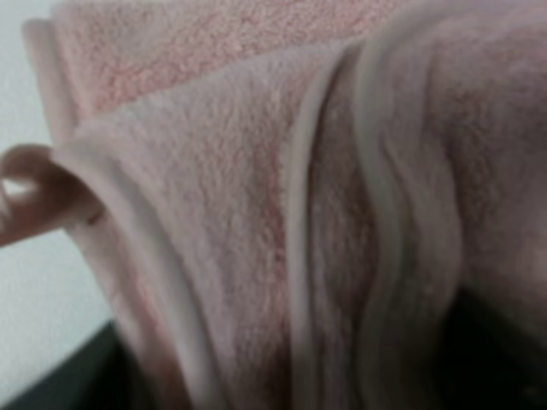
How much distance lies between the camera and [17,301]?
134 mm

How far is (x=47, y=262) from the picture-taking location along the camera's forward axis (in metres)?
0.135

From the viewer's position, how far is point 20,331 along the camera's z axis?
0.134 meters

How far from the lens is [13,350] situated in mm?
134
